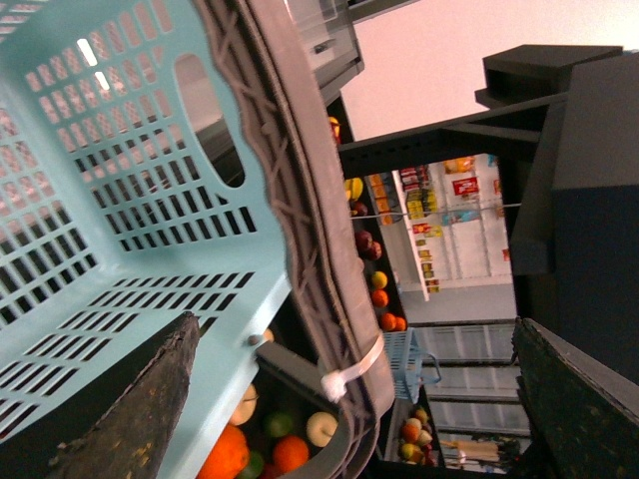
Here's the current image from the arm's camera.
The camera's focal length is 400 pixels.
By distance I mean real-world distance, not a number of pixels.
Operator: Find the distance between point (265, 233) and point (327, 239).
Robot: 226mm
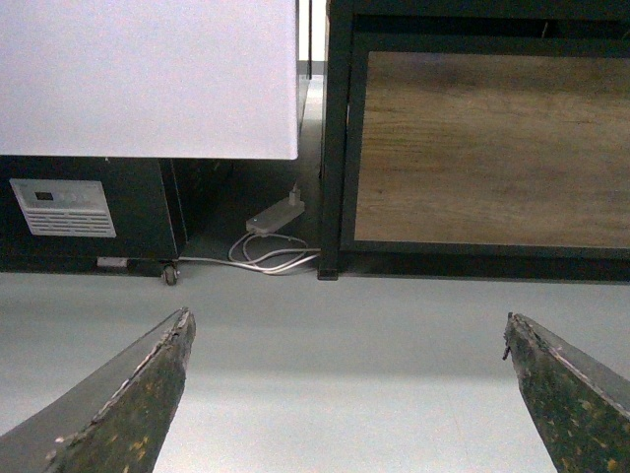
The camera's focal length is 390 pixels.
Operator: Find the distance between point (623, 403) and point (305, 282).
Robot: 920mm
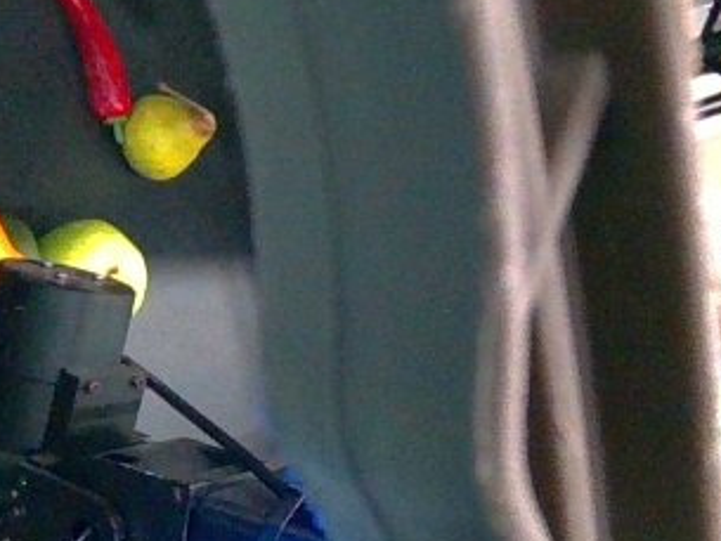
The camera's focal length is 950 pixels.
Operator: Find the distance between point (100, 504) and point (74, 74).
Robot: 478mm
